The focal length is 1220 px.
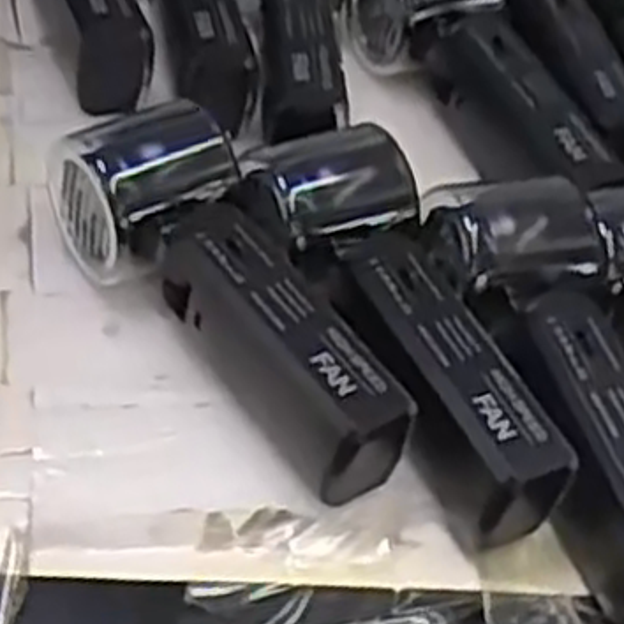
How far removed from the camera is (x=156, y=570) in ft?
1.244

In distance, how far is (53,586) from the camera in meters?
0.371

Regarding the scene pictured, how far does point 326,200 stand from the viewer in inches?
17.41

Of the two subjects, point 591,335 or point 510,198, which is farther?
point 510,198

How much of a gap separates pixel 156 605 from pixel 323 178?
0.534ft

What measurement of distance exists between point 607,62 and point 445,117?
7.2cm

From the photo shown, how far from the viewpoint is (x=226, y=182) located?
0.446 meters

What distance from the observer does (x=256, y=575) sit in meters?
0.382

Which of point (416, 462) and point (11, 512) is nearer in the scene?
point (11, 512)

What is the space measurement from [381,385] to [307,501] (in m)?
0.046

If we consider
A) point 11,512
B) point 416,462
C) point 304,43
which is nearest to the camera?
point 11,512

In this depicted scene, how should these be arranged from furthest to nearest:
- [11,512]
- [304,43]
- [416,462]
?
1. [304,43]
2. [416,462]
3. [11,512]

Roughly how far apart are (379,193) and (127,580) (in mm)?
168

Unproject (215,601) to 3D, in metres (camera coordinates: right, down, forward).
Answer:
(-0.030, 0.090, 0.374)

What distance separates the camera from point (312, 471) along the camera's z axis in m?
0.387

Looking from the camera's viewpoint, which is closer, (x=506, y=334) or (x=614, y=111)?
(x=506, y=334)

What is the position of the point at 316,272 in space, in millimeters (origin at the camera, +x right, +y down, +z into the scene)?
(1, -14, 441)

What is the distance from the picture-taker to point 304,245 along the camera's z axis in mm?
435

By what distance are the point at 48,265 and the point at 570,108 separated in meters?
0.224

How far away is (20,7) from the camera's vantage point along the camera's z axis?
55.1 centimetres

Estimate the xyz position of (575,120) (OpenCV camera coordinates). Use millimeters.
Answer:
(107, -78, 513)

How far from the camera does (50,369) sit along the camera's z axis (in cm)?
42.1
